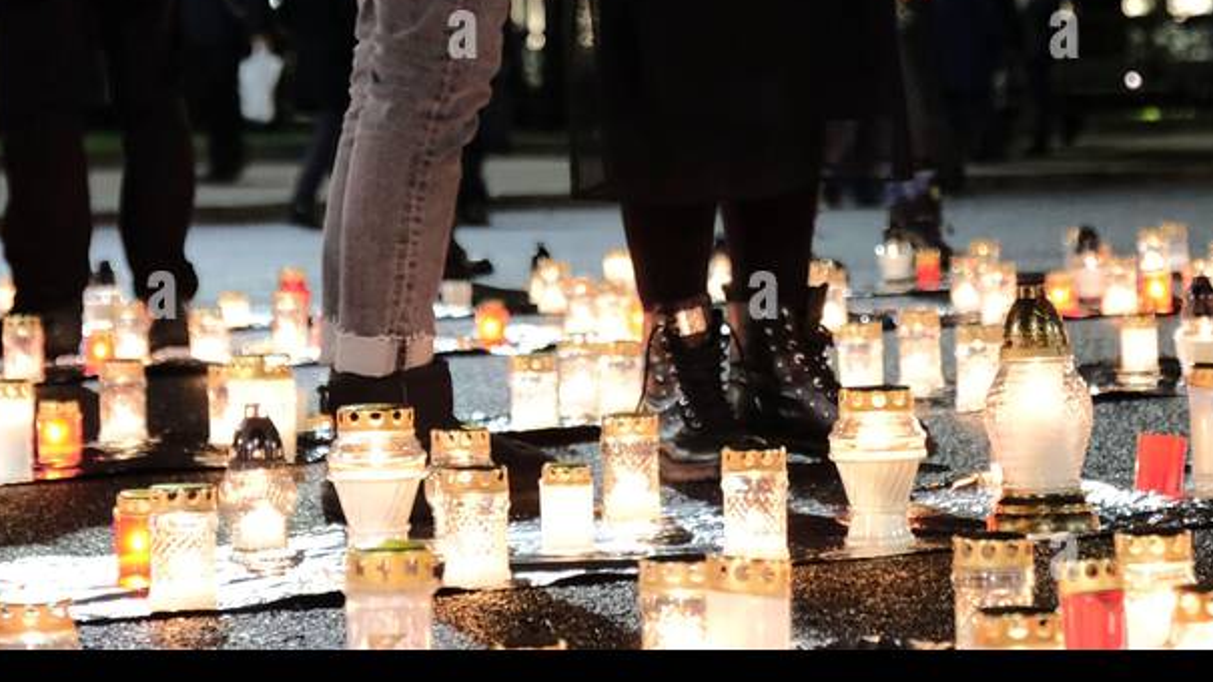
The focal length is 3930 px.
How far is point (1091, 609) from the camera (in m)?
4.395
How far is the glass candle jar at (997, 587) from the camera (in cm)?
458.6
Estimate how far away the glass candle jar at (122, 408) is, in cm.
762.5
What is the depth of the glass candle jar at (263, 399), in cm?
691.8
